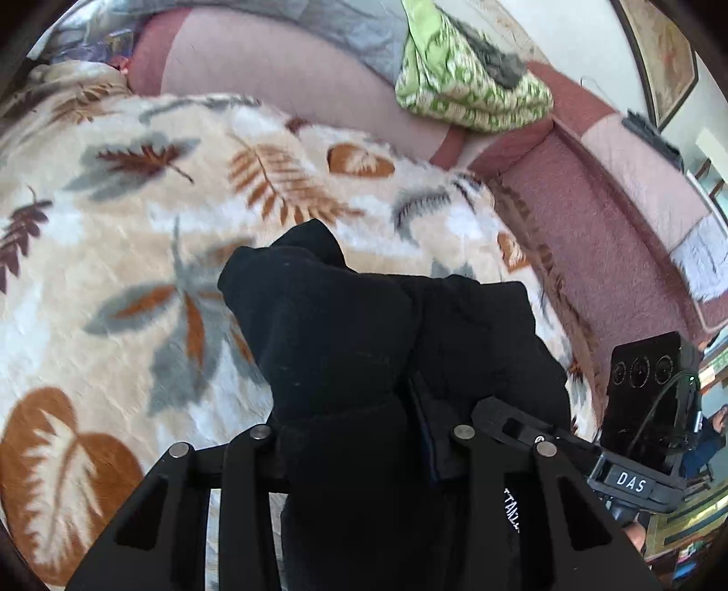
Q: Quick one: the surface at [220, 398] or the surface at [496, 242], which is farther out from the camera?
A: The surface at [496, 242].
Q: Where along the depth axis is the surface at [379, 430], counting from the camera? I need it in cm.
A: About 9.7 centimeters.
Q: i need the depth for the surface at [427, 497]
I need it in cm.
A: About 8.8 centimeters.
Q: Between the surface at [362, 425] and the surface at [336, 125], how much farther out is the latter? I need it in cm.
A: About 37.9 centimeters.
